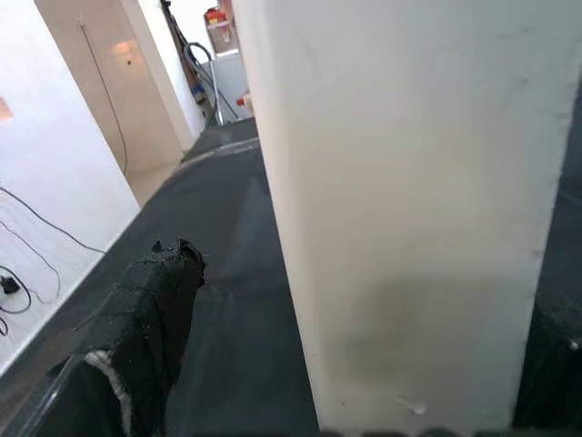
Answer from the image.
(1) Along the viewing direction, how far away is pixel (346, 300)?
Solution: 64 millimetres
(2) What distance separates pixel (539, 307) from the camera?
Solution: 64 millimetres
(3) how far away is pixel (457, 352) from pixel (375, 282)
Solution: 20 millimetres
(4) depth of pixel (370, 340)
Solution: 67 millimetres
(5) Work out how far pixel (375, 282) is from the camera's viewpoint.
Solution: 61 millimetres
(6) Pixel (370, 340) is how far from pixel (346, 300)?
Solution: 10 millimetres
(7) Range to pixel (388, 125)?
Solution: 51 millimetres
